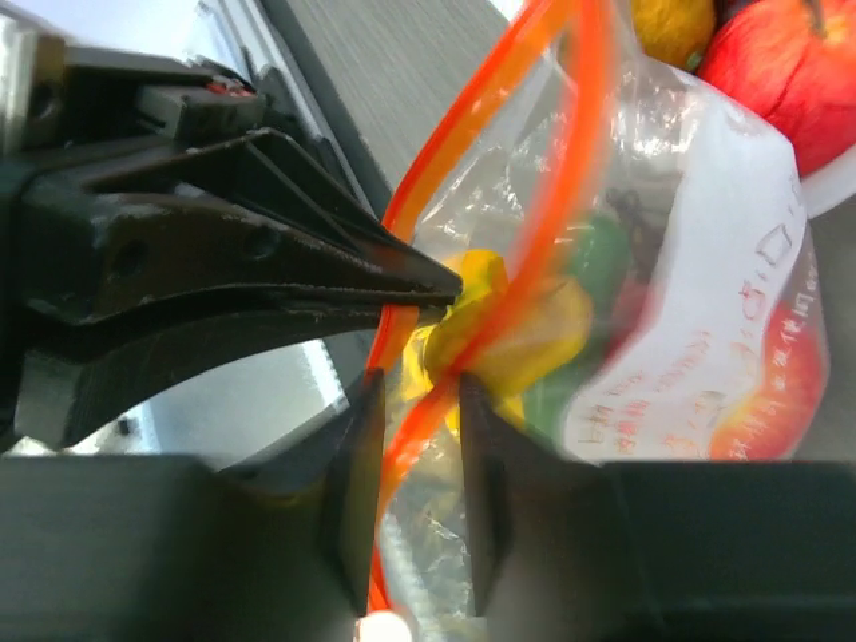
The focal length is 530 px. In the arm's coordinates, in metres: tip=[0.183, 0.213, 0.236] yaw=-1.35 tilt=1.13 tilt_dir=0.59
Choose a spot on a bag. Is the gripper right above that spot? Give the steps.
Bag: pixel (664, 340)
Going straight down, the gripper lands at: (434, 384)
Offset right in the picture ≈ 0.056 m
Offset up in the picture ≈ 0.012 m
Picture right, in the arm's axes = (cos(yaw), sin(yaw)) = (cos(-1.35), sin(-1.35)) = (0.219, -0.976)
Picture up, in the arm's axes = (-sin(yaw), cos(yaw)) = (0.976, 0.219)
Move = offset right × picture right + offset up × picture up = 0.056 × (0.219, -0.976) + 0.012 × (0.976, 0.219) = (0.024, -0.052) m
Target = tip + move = (0.183, 0.213) + (0.024, -0.052) = (0.207, 0.161) m
Length of the move = √(0.024² + (-0.052)²) = 0.057 m
Lined up (within 0.02 m)? 0.057 ≥ 0.02, so no
